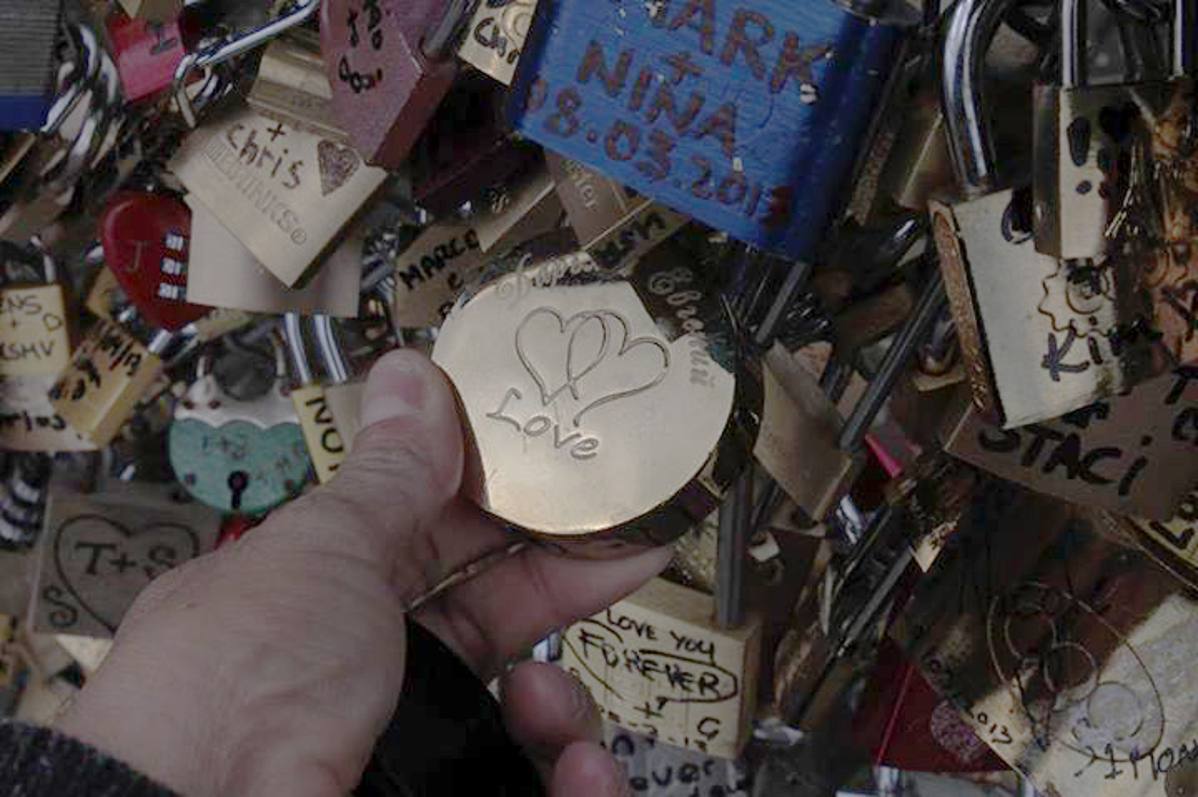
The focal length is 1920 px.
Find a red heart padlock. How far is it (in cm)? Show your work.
Location: (150, 255)
Opposite edges: (130, 192), (175, 330)
Size in pixels = sqrt((175 - 130)^2 + (330 - 192)^2) = 145 px
Physical size: about 4.3 cm
Distance from the camera = focal length * physical size / size in pixels = 1920 * 4.3 / 145 = 56.9 cm
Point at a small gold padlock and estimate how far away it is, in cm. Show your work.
Location: (275, 187)
Opposite edges: (183, 145), (348, 220)
Size in pixels = sqrt((348 - 183)^2 + (220 - 145)^2) = 181 px
Physical size: about 4.8 cm
Distance from the camera = focal length * physical size / size in pixels = 1920 * 4.8 / 181 = 50.9 cm
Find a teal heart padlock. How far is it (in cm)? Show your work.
Location: (238, 445)
Opposite edges: (187, 391), (290, 496)
Size in pixels = sqrt((290 - 187)^2 + (496 - 391)^2) = 147 px
Physical size: about 4.6 cm
Distance from the camera = focal length * physical size / size in pixels = 1920 * 4.6 / 147 = 60.1 cm
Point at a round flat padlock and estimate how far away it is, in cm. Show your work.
Location: (599, 398)
Opposite edges: (466, 295), (722, 491)
Size in pixels = sqrt((722 - 466)^2 + (491 - 295)^2) = 322 px
Physical size: about 6.9 cm
Distance from the camera = focal length * physical size / size in pixels = 1920 * 6.9 / 322 = 41.1 cm
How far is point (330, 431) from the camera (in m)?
0.554
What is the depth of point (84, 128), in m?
0.569
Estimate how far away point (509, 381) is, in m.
0.414
